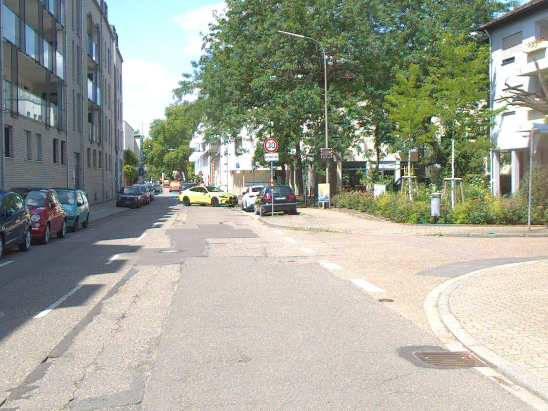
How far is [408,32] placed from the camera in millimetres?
41650

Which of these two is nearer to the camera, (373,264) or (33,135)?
(373,264)

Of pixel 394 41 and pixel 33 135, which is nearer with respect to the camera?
pixel 33 135

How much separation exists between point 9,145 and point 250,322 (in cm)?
2365

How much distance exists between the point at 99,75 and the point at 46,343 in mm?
49600

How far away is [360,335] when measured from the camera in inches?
290

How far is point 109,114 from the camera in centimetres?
6030

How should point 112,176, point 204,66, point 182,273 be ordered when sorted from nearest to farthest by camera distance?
1. point 182,273
2. point 204,66
3. point 112,176

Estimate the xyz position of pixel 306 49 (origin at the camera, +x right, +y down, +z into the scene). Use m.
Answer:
(2.09, -9.63, 46.08)

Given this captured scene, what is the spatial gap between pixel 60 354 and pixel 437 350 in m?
3.54

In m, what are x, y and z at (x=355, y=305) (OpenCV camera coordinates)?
(1.02, 1.21, 9.07)

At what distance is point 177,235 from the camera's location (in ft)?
72.4

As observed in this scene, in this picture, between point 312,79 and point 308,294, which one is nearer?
point 308,294

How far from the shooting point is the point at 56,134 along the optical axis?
37.4 meters

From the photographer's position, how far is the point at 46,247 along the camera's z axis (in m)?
18.8

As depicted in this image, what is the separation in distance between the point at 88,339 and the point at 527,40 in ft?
118

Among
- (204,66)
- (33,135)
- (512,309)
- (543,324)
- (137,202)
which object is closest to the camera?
(543,324)

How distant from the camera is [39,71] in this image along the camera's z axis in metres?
35.9

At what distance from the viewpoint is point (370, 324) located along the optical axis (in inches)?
313

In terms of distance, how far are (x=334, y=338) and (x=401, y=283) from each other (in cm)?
408

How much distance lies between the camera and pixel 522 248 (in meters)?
16.8

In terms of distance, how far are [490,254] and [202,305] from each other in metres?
8.37

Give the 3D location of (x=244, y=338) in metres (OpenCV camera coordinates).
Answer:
(-0.29, 1.26, 7.12)
